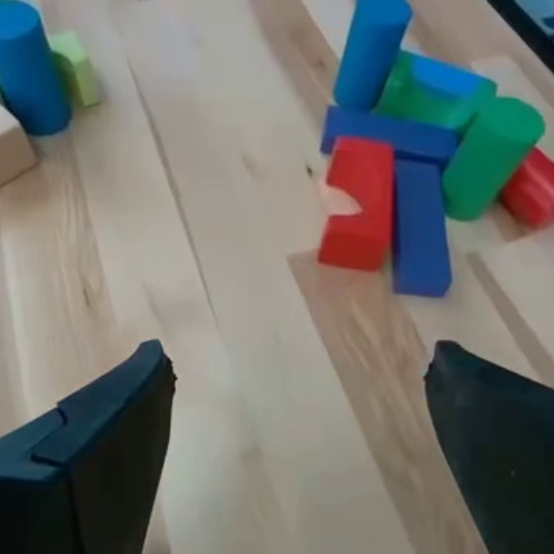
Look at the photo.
[request] Is the long red block at (356, 243) beyond where the jaws end up after a 20 cm advance along their pointing direction?
[A] Yes
[B] No
[reply] B
[request] Is the red bar block at (540, 194) beyond where the jaws end up after a 9 cm advance along their pointing direction?
[A] No
[B] Yes
[reply] B
[request] Is the blue bar block at (10, 31) beyond where the jaws end up after a 7.1 cm advance along their pointing direction?
[A] No
[B] Yes
[reply] B
[request] Relative to the gripper's current aim, how far over and up or down is the red bar block at (540, 194)?
[A] left 14 cm; up 1 cm
[B] right 14 cm; up 1 cm
[reply] B
[request] So if I just push forward from here, do I pass within 2.1 cm of the long red block at (356, 243)?
[A] Yes
[B] No
[reply] B
[request] Using the camera on the wrist, should the hand be nudged up or down to point right at the blue bar block at (10, 31)?
[A] down
[B] up
[reply] B
[request] Relative to the hand, does the blue bar block at (10, 31) fall on the left or right?
[A] right
[B] left
[reply] B
